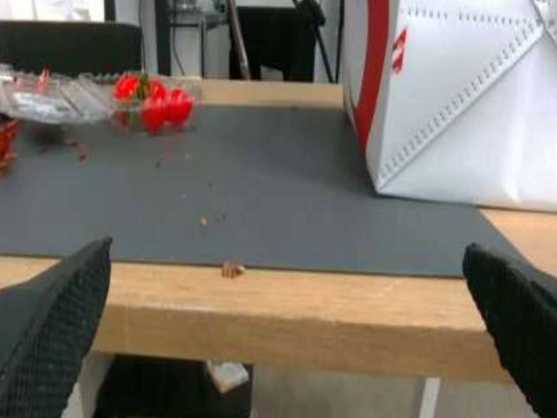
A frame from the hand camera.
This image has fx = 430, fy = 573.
If I'm looking through this camera, how far away is the point at (6,343)?
[A] 0.182 meters
[B] 0.115 meters
[C] 0.072 meters
Answer: [C]
Range to the point at (11,334)?
[A] 0.050 meters
[B] 0.075 meters
[C] 0.023 meters
[D] 0.034 meters
Answer: [B]
What's the camera depth reading for the point at (16,304)?
[A] 0.035 meters
[B] 0.053 meters
[C] 0.022 meters
[D] 0.082 meters
Answer: [D]
Can you tell how far the point at (552,383) is from the camera?
[A] 0.091 meters
[B] 0.270 meters
[C] 0.156 meters
Answer: [A]
distance from the point at (552,383) to the point at (6,343)?
[A] 0.066 meters
[B] 0.107 meters
[C] 0.174 meters
Answer: [B]
